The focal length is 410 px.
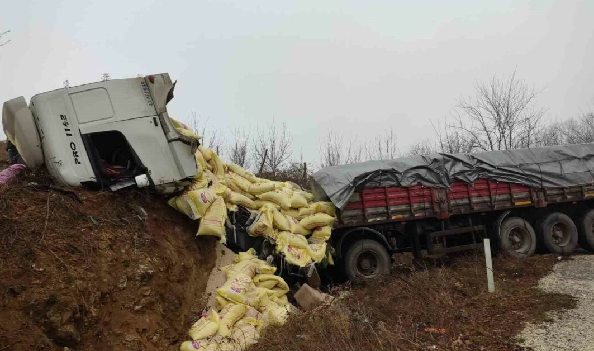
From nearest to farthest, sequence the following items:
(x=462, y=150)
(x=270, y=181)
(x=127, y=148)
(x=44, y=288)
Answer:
1. (x=44, y=288)
2. (x=127, y=148)
3. (x=270, y=181)
4. (x=462, y=150)

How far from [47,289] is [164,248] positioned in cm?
160

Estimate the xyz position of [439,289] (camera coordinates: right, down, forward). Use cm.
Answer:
(200, 160, 578)

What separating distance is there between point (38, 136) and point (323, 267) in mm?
4917

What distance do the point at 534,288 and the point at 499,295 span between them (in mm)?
806

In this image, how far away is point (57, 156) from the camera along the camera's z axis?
18.6 ft

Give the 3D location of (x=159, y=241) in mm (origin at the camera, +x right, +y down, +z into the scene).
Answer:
(-1858, 888, 5569)

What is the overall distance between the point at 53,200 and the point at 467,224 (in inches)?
299

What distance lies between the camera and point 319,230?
7.37 metres

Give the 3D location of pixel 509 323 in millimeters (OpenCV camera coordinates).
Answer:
(2424, 1687, 4707)

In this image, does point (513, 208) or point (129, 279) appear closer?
point (129, 279)

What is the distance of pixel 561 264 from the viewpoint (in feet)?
25.8

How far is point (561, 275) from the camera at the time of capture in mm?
6966

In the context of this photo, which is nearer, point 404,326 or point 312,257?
point 404,326

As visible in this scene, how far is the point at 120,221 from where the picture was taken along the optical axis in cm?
539

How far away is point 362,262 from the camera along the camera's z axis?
306 inches

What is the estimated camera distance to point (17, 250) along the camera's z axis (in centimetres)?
425

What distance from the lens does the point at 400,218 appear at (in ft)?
26.0

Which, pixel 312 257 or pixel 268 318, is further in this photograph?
pixel 312 257

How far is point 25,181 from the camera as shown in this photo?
5686 millimetres

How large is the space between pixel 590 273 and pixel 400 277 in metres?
3.24

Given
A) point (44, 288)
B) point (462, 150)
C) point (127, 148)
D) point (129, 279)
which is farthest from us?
point (462, 150)

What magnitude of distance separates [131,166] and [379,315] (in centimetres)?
408
